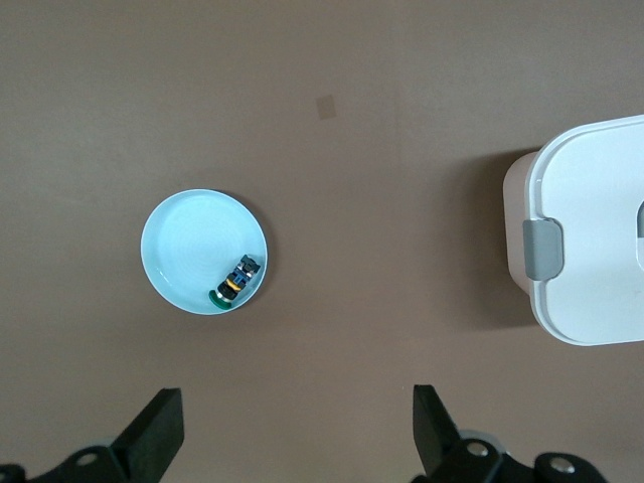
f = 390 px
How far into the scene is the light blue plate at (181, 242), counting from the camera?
The light blue plate at (181, 242) sits about 57.8 cm away.
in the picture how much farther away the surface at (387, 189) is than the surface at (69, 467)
Just about 44.9 cm.
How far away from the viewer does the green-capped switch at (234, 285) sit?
I'd estimate 54.6 cm.
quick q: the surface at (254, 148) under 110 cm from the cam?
yes
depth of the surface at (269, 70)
Maybe 52.8 cm.
